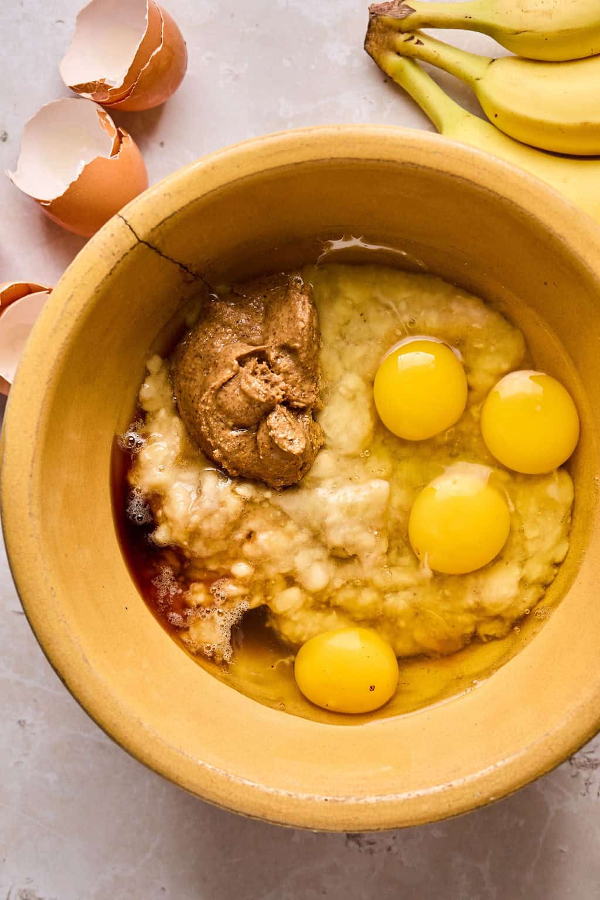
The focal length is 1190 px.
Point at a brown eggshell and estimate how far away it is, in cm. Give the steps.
Location: (100, 190)
Opposite edges: (58, 224), (140, 154)
Apparent size = √((140 − 58)² + (224 − 154)²) = 108 px
Real size ≈ 4.1 cm
Distance = focal length × real size ÷ apparent size = 1190 × 4.1 ÷ 108 = 45.2 cm
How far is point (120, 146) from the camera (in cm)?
45.2
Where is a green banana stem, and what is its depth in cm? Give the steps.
Location: (442, 56)
Opposite edges: (394, 38), (484, 71)
Apparent size = √((484 − 394)² + (71 − 38)²) = 96 px
Real size ≈ 3.7 cm
Distance = focal length × real size ÷ apparent size = 1190 × 3.7 ÷ 96 = 45.9 cm
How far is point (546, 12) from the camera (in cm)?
44.1
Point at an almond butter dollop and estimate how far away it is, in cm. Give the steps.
Location: (254, 381)
Opposite edges: (254, 282), (254, 478)
Apparent size = 478 − 282 = 196 px
Real size ≈ 7.1 cm
Distance = focal length × real size ÷ apparent size = 1190 × 7.1 ÷ 196 = 43.1 cm
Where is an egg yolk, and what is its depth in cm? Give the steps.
Location: (530, 422)
Opposite edges: (510, 372), (549, 471)
Apparent size = √((549 − 510)² + (471 − 372)²) = 106 px
Real size ≈ 3.9 cm
Distance = focal length × real size ÷ apparent size = 1190 × 3.9 ÷ 106 = 43.8 cm
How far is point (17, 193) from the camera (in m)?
0.480
